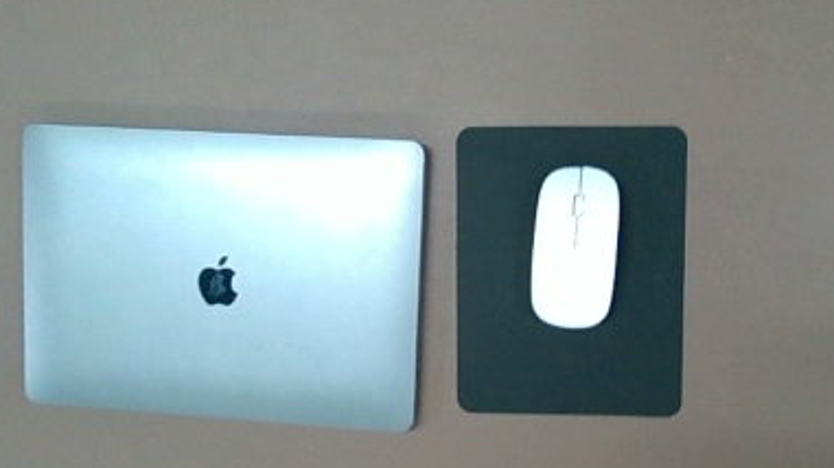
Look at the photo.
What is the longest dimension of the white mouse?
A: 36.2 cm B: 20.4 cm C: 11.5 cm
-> C
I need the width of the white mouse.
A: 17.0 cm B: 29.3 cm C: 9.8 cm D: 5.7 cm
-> D
